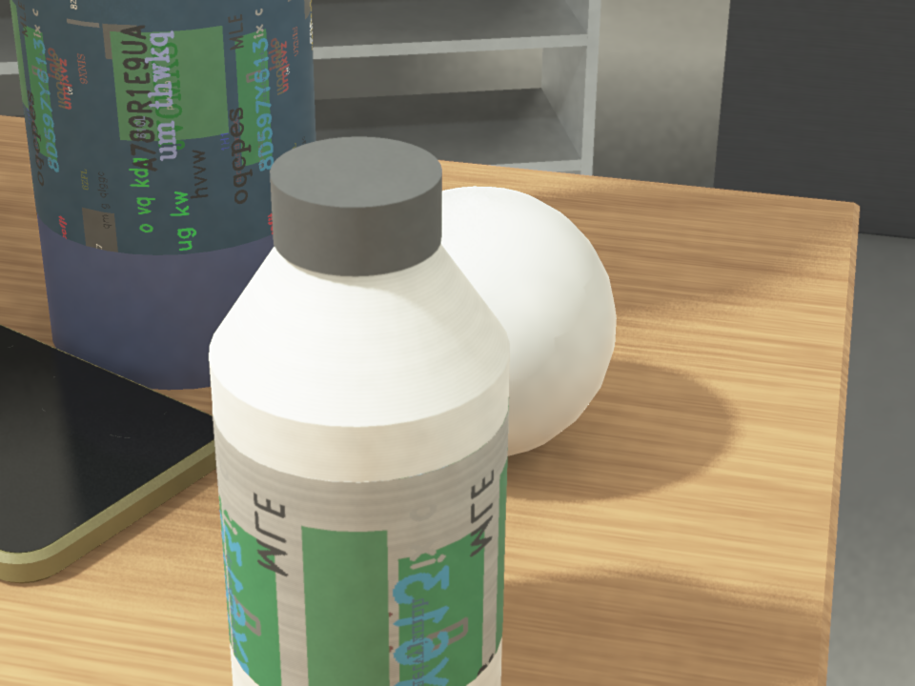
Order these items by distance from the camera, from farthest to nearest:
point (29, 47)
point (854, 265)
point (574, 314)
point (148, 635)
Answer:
1. point (854, 265)
2. point (29, 47)
3. point (574, 314)
4. point (148, 635)

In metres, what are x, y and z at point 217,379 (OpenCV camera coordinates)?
(-0.043, 0.007, 0.307)

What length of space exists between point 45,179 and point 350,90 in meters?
1.931

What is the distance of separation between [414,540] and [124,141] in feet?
0.524

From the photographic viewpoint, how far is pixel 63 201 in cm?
43.9

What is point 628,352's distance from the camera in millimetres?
476

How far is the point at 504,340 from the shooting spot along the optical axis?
31.6 centimetres

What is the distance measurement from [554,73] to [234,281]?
1.475 meters

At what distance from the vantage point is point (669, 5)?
104.99 inches

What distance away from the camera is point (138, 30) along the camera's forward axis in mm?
407

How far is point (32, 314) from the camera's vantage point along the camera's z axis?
491 mm

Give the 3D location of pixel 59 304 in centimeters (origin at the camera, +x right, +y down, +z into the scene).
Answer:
(-10.6, -1.0, 46.0)

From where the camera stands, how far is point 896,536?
57.73 inches

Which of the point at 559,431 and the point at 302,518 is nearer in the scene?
the point at 302,518

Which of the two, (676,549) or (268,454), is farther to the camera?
(676,549)

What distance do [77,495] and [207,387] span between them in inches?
2.62

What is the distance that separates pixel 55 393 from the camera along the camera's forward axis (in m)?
0.438
